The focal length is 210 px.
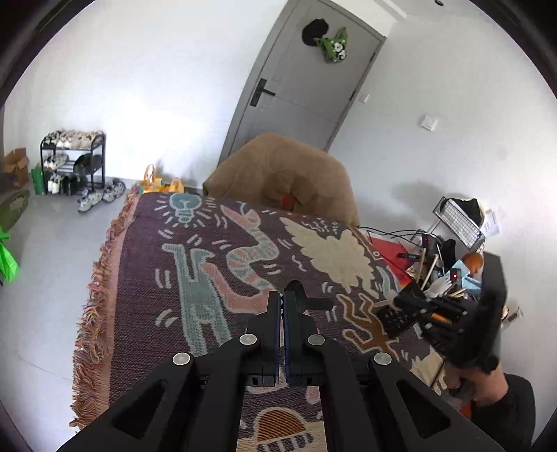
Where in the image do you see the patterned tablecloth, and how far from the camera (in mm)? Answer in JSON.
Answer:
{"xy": [209, 261], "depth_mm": 370}

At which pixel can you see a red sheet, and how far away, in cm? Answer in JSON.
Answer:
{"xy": [393, 250], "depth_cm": 75.3}

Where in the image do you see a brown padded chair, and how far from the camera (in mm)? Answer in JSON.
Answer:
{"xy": [289, 174], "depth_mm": 749}

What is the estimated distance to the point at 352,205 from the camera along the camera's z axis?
785 mm

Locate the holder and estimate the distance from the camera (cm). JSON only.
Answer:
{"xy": [397, 320], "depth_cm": 38.5}

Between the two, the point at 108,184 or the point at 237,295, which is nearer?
the point at 237,295

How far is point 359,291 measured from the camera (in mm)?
472

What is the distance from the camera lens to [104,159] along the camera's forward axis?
1239 millimetres

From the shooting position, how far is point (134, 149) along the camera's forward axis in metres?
1.309

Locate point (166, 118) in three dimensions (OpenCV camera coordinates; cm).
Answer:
(-85.0, -92.4, 124.6)

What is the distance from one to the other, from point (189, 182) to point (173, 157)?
27.2 centimetres

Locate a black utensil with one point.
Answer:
(315, 303)

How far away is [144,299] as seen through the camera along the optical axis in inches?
10.27

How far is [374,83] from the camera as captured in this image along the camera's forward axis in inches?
49.73

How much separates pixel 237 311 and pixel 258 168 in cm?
52.2

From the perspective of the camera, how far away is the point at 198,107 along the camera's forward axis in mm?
1269

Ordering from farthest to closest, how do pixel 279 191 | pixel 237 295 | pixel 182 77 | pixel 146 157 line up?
pixel 146 157 > pixel 182 77 > pixel 279 191 > pixel 237 295

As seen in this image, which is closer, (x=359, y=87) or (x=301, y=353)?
(x=301, y=353)

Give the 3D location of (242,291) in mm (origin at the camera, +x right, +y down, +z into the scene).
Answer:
(-63, 84, 351)

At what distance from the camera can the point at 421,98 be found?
901 millimetres

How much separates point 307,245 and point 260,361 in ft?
1.519

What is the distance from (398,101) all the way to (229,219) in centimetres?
143.4

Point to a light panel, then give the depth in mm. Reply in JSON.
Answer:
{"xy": [460, 219], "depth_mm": 647}
